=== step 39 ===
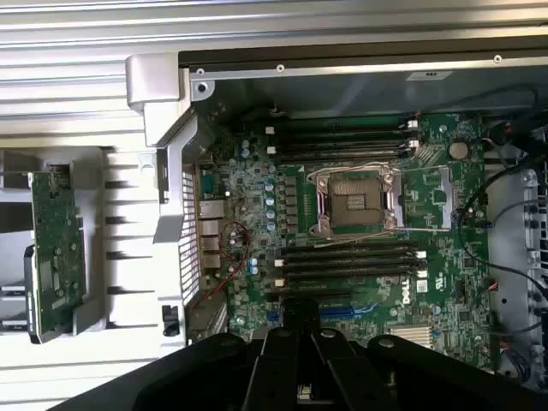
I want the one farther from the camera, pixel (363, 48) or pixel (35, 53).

Pixel (35, 53)

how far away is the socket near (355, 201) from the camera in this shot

358mm

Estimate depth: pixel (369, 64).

216mm

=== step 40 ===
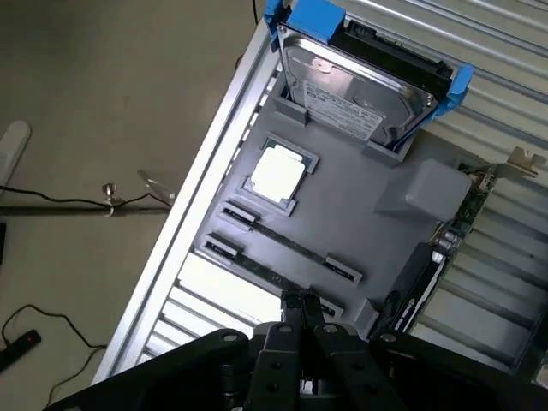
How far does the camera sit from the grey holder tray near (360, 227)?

322mm

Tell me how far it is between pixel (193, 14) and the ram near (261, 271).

1260mm

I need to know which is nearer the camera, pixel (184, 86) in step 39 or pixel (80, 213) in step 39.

Pixel (184, 86) in step 39

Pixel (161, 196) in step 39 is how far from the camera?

225mm

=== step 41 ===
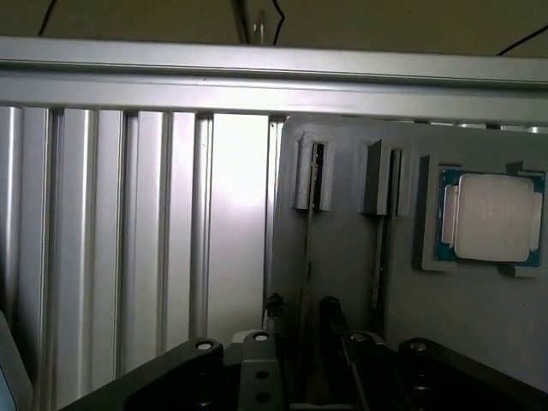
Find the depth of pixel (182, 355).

93mm

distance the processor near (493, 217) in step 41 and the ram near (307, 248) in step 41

91mm

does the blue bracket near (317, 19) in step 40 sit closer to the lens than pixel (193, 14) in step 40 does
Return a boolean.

True

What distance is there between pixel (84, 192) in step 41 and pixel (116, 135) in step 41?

35mm

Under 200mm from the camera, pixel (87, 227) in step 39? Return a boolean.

False

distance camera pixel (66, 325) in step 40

1276mm

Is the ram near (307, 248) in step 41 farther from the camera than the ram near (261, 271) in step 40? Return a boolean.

False

